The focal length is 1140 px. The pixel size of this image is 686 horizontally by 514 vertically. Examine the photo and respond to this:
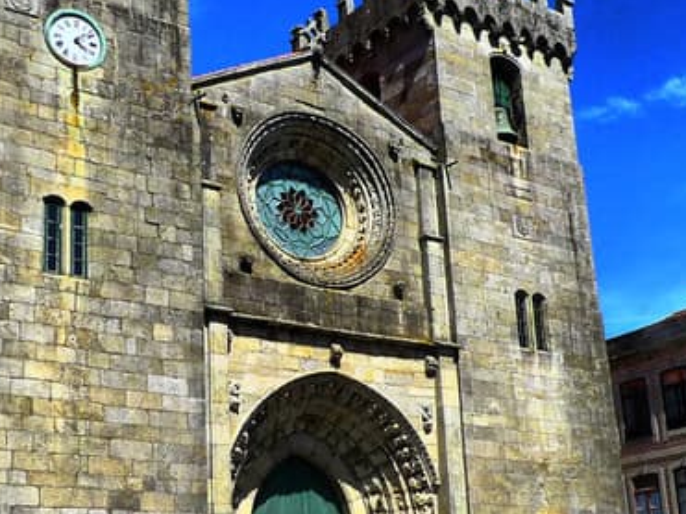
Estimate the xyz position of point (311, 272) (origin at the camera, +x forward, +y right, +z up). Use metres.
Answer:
(24.04, -0.67, -0.34)

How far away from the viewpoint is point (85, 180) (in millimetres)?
20785

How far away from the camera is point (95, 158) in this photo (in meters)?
21.1

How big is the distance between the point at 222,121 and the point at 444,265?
6.14 m

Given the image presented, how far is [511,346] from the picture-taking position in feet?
86.3

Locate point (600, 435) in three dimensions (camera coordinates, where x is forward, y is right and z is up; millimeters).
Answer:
(27120, 6087, -4246)

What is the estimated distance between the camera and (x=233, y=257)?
74.9 ft

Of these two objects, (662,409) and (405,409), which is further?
(662,409)

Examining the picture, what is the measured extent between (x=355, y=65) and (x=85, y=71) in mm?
10530

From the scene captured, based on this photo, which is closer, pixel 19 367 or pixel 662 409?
pixel 19 367

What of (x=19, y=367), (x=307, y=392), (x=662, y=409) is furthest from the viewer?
(x=662, y=409)

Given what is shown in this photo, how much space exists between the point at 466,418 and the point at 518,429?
1530 mm

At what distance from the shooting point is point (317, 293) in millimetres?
23851

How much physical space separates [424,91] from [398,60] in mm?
1524

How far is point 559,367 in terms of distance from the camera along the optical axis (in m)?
27.1

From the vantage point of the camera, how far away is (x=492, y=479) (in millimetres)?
24663

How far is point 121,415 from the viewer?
64.7 ft

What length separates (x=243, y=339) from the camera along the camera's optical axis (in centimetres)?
2231

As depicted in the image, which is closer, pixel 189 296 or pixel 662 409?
pixel 189 296

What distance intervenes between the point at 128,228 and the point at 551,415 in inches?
437

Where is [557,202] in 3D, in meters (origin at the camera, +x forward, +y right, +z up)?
(28.91, 5.35, 1.34)

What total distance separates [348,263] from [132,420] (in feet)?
23.4

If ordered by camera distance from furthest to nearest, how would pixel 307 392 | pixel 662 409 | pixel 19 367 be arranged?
pixel 662 409 > pixel 307 392 > pixel 19 367
